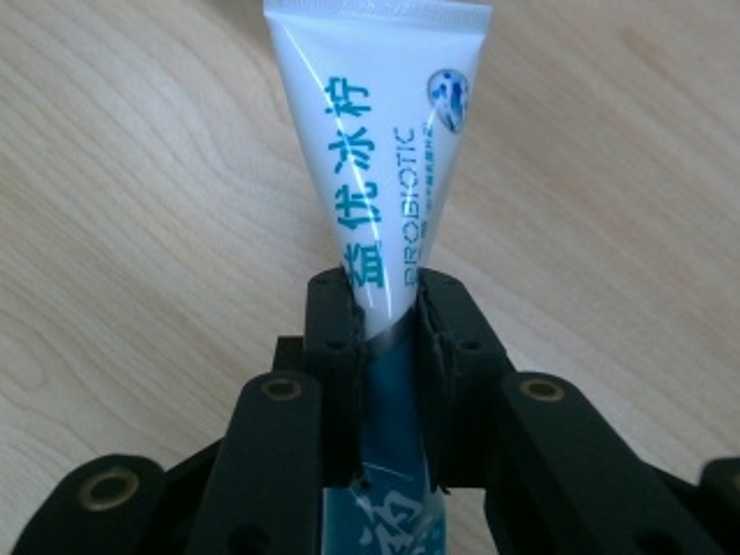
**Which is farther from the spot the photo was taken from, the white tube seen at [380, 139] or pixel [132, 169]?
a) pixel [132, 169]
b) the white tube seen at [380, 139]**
a

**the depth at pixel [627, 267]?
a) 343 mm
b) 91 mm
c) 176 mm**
c

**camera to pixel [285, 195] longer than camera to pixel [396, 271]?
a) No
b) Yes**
b

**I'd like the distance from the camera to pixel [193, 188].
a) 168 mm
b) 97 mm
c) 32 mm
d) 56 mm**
a

